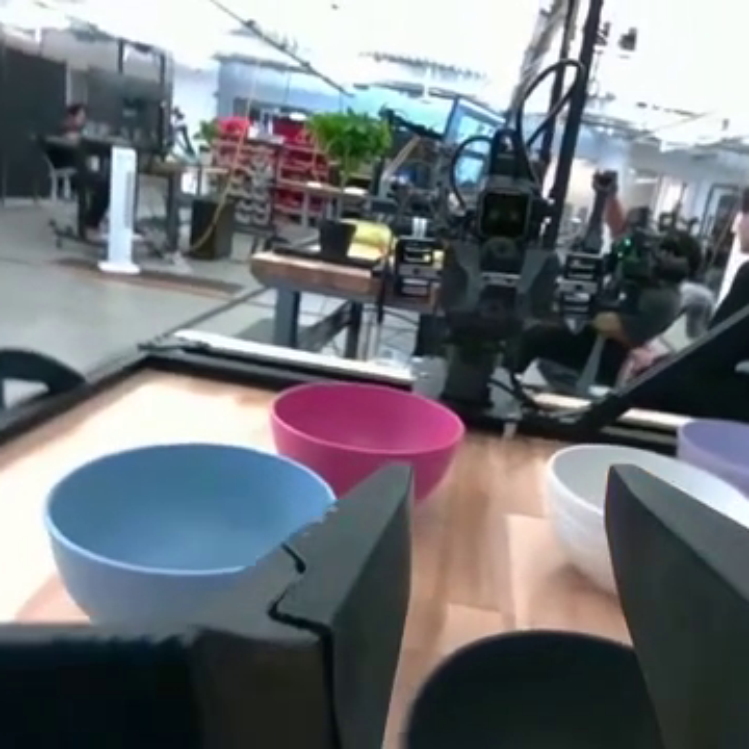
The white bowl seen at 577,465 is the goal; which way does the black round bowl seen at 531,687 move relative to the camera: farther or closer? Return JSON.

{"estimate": "farther"}

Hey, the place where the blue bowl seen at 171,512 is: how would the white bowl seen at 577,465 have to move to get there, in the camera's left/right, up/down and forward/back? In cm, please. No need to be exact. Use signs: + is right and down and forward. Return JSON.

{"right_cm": -27, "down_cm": 1, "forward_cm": -12}

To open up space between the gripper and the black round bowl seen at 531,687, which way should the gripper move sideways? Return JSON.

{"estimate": "left"}

